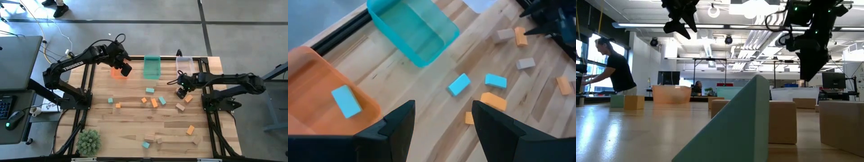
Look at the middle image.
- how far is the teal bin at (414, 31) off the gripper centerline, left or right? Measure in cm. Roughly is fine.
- Left 6 centimeters.
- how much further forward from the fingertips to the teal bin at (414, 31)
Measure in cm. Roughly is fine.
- Approximately 31 centimeters.
